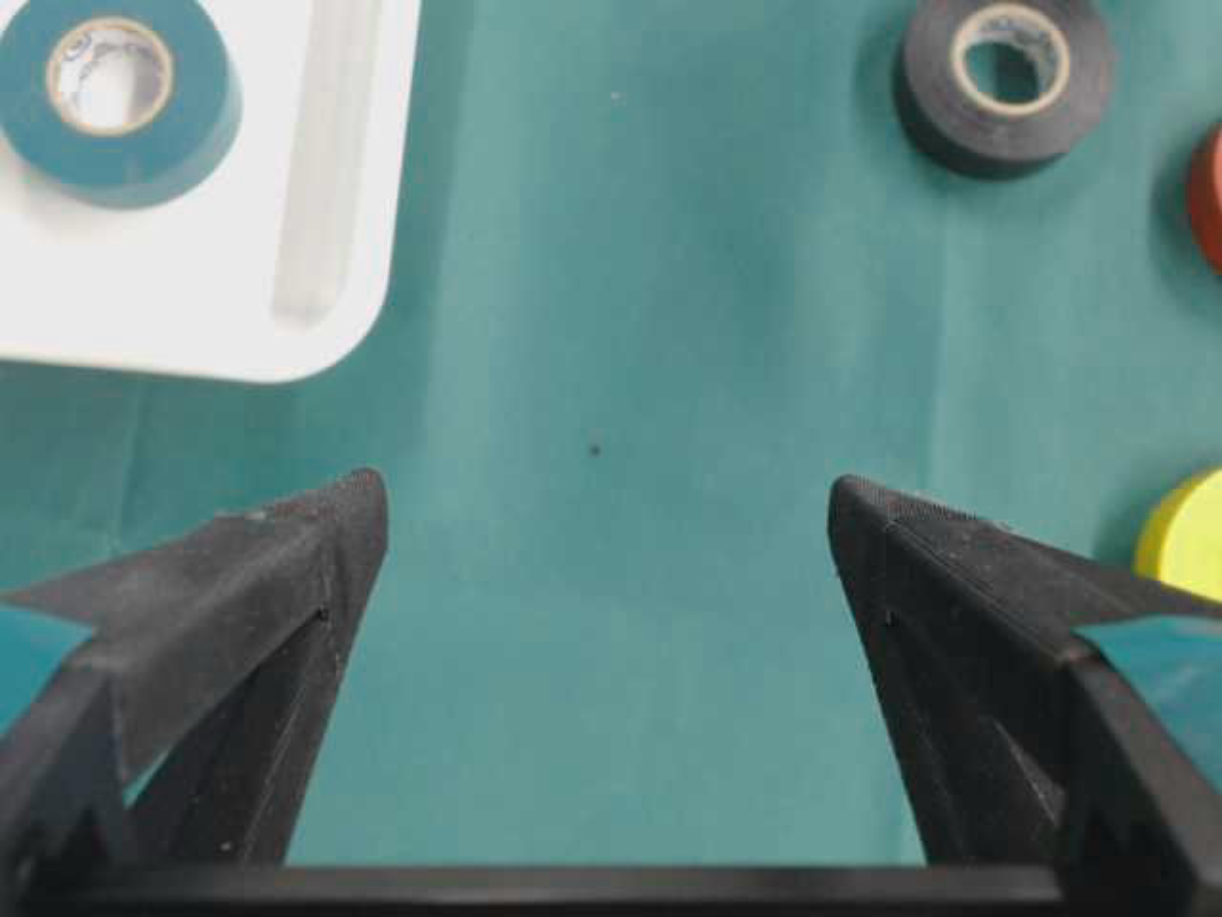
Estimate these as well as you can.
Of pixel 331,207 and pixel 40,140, pixel 331,207 is lower.
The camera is 15 inches above the table.
